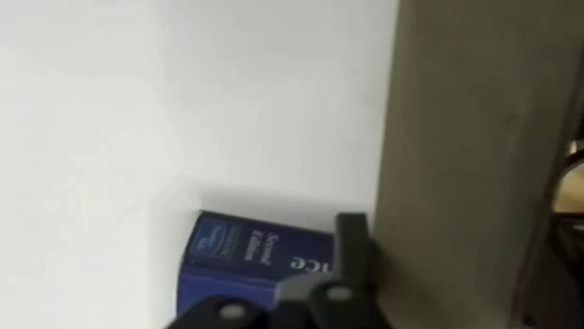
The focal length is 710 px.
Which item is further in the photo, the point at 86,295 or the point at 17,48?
the point at 86,295

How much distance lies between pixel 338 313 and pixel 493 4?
5.6 cm

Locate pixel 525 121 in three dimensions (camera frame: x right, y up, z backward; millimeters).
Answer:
(37, 7, -112)

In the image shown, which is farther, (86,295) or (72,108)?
(86,295)

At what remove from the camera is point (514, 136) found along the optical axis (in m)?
0.115

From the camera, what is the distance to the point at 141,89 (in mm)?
361

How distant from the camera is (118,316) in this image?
46.8 centimetres

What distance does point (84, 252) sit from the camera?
43.8cm

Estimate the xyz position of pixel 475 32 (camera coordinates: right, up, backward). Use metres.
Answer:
(0.030, 0.022, -0.116)

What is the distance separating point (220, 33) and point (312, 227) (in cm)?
12.3

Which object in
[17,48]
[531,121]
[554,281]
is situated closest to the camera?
[531,121]

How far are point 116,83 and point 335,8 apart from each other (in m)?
0.118

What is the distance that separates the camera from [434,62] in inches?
4.94

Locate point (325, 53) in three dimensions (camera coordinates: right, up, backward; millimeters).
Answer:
(16, 53, -339)

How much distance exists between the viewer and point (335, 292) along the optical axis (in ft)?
0.410

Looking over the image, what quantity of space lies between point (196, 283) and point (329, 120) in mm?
109

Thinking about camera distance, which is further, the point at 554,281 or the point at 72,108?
the point at 72,108

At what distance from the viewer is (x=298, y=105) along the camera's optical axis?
14.05 inches

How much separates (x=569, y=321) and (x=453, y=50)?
0.058m

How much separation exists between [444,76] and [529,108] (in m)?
0.019

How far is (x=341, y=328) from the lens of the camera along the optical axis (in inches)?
4.47

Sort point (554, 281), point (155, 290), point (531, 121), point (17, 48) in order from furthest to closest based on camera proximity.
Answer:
point (155, 290) → point (17, 48) → point (554, 281) → point (531, 121)

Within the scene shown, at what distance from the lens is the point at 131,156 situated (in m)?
0.388
